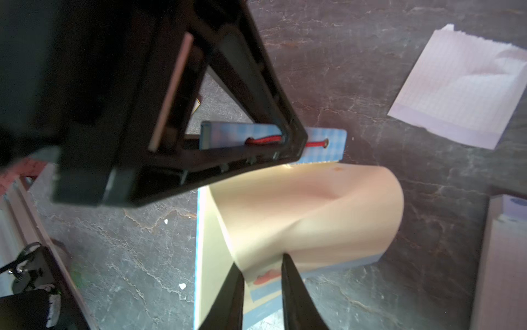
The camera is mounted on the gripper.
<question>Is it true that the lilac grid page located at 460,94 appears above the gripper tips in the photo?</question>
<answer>yes</answer>
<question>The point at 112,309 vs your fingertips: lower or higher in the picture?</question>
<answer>lower</answer>
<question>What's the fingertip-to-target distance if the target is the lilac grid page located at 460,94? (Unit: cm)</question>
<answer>25.3 centimetres</answer>
